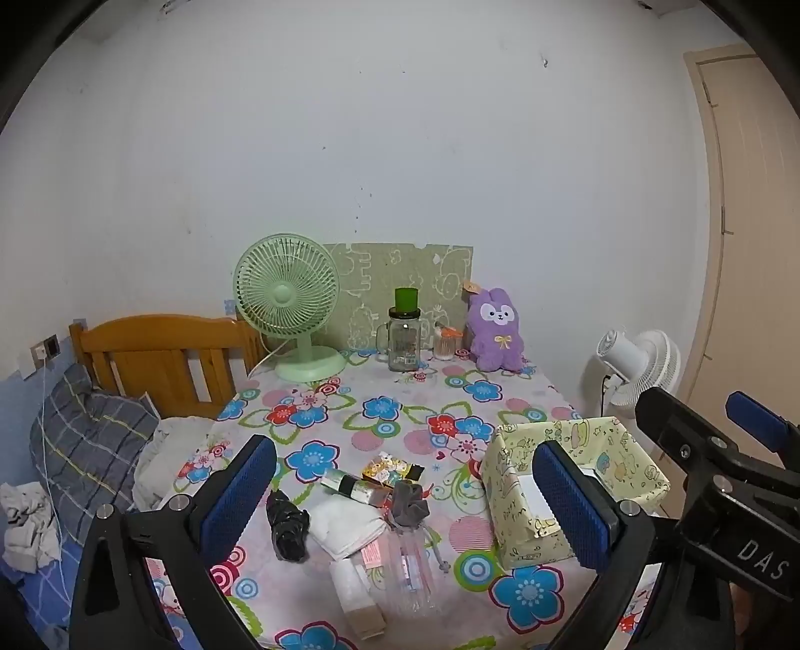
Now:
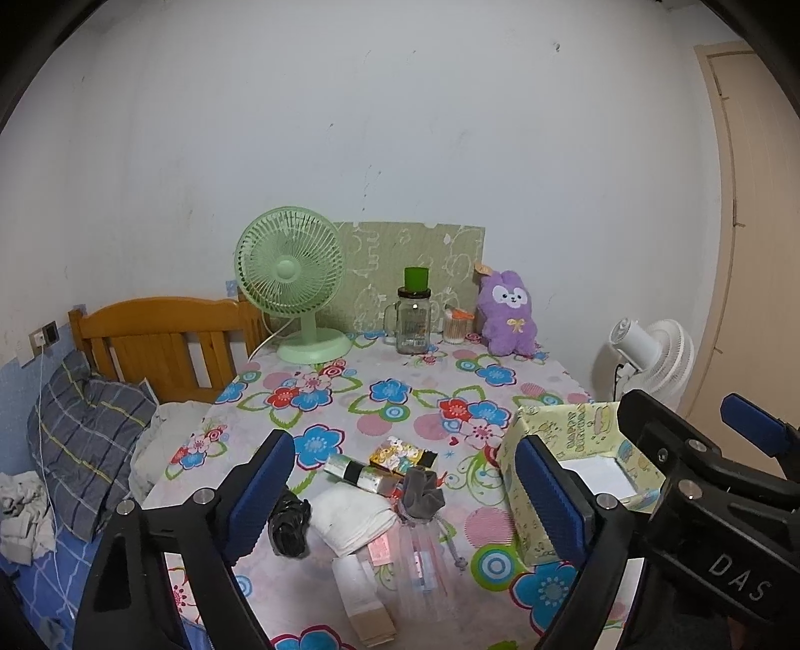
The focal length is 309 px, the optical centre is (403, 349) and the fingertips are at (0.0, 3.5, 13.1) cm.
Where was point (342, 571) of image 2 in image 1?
[338, 573]
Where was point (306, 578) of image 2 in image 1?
[306, 579]
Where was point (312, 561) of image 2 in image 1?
[312, 564]
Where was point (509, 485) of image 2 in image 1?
[490, 496]
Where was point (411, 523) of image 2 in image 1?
[399, 531]
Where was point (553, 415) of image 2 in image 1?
[530, 432]
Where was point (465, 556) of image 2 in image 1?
[449, 560]
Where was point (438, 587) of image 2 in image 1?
[423, 587]
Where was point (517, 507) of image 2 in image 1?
[495, 516]
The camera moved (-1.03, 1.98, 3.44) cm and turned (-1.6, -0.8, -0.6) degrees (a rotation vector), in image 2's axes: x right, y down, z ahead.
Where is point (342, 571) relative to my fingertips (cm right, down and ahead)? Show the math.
Same point in image 1: (338, 573)
Lens distortion: too large to triangulate
Estimated depth ≈ 23.0 cm
Right of the camera ≈ -5.7 cm
Down from the camera ≈ 20.7 cm
From the fingertips = (right, down, depth) − fingertips = (-5.7, 20.7, 23.0) − (0.0, 3.5, 13.1) = (-5.7, 17.2, 9.9) cm
Is that point where the fingertips would close? no
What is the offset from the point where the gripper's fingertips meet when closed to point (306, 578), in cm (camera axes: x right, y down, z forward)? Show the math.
Same point in image 1: (306, 579)
Lens distortion: too large to triangulate
Estimated depth ≈ 22.4 cm
Right of the camera ≈ -9.3 cm
Down from the camera ≈ 21.9 cm
From the fingertips = (right, down, depth) − fingertips = (-9.3, 21.9, 22.4) − (0.0, 3.5, 13.1) = (-9.3, 18.4, 9.3) cm
Is that point where the fingertips would close? no
